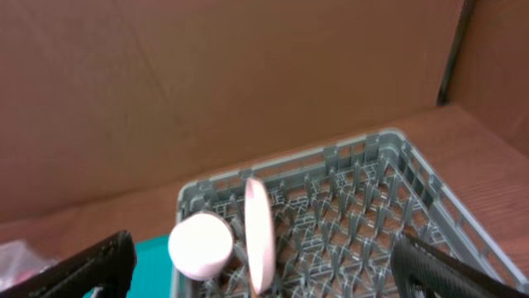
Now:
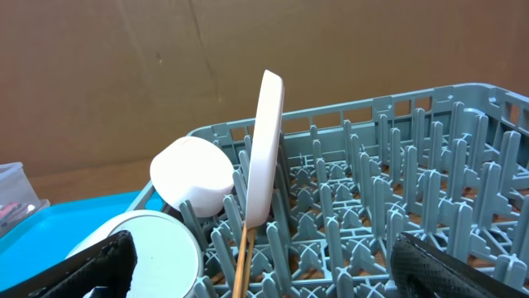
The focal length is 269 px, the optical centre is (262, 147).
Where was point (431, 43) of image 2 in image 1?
[363, 81]
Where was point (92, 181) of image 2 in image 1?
[85, 227]
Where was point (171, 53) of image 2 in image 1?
[136, 113]
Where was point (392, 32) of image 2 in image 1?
[333, 77]
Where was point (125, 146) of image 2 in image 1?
[104, 186]
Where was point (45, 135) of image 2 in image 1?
[14, 192]
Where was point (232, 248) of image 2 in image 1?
[243, 293]
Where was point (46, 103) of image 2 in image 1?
[8, 167]
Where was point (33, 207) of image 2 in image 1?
hidden
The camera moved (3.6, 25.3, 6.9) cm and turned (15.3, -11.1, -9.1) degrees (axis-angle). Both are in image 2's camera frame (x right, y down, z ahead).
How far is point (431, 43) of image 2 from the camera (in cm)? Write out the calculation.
Same point in image 1: (363, 81)
Lens distortion: small
With the camera's turn undone = (363, 81) rotated by (-15.3, 11.1, 9.1) degrees = (429, 174)
Disparity in y = 174 - 43 = 131 px
Pixels from centre = 174 - 147 = 27 px
Depth = (focal length · move down - pixels from centre · move ahead) / disparity = (269 · 25.3 - 27 · 6.9) / 131 = (6805.7 - 186.3) / 131 = 6619.4 / 131 = 50.5 cm
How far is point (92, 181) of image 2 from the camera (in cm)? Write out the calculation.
Same point in image 1: (85, 227)
Lens distortion: small
With the camera's turn undone = (85, 227) rotated by (-15.3, 11.1, 9.1) degrees = (123, 273)
Disparity in y = 273 - 181 = 92 px
Pixels from centre = 273 - 147 = 126 px
Depth = (focal length · move down - pixels from centre · move ahead) / disparity = (269 · 25.3 - 126 · 6.9) / 92 = (6805.7 - 869.4) / 92 = 5936.3 / 92 = 64.5 cm
